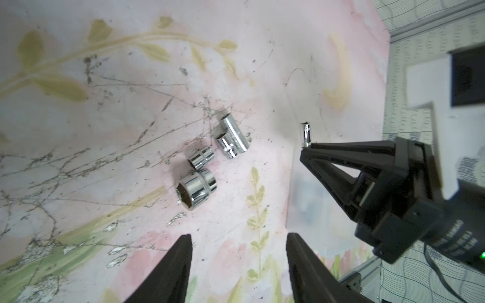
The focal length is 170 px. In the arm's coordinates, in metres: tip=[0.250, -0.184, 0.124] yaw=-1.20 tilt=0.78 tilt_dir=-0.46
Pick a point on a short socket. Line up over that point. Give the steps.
Short socket: pixel (194, 188)
Where the gripper would land: (186, 205)
Error right in the picture ≈ 0.005 m
Error up in the picture ≈ 0.016 m
Picture right, in the arm's axes = (cos(yaw), sin(yaw)) = (cos(-1.20), sin(-1.20)) = (0.362, -0.932)
Picture up, in the arm's axes = (-sin(yaw), cos(yaw)) = (0.932, 0.362)
Move = error right × picture right + error up × picture up = 0.005 × (0.362, -0.932) + 0.016 × (0.932, 0.362) = (0.017, 0.001) m
Target = tip + move = (0.250, -0.184) + (0.017, 0.001) = (0.267, -0.183) m
Distance to move = √(0.017² + 0.001²) = 0.017 m
Lined up to begin with (within 0.02 m)? 0.017 < 0.02, so yes
